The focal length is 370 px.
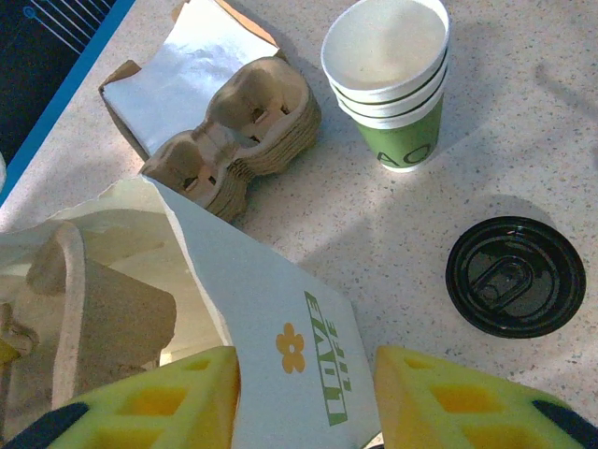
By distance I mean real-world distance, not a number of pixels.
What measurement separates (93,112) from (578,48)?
2.175ft

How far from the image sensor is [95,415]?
60 millimetres

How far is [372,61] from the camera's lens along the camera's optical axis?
26.7cm

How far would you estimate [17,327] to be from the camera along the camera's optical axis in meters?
0.164

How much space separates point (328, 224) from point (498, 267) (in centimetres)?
16.2

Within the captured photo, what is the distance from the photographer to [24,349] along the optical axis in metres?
0.161

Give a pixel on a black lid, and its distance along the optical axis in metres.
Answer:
(517, 276), 0.279 metres

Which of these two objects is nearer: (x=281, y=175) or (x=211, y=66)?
(x=281, y=175)

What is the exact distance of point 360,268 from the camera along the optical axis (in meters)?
0.352

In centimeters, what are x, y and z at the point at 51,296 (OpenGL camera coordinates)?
(-11.5, -3.2, -16.7)

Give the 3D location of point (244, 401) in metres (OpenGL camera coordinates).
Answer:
(-0.015, -0.045, -0.094)

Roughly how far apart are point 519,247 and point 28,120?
0.810 m

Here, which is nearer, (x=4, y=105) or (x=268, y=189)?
(x=268, y=189)

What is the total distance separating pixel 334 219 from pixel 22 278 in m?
0.270

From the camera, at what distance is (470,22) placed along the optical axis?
0.397 metres

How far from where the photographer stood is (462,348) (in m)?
0.299

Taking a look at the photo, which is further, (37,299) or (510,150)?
(510,150)

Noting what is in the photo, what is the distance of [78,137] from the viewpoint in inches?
23.58
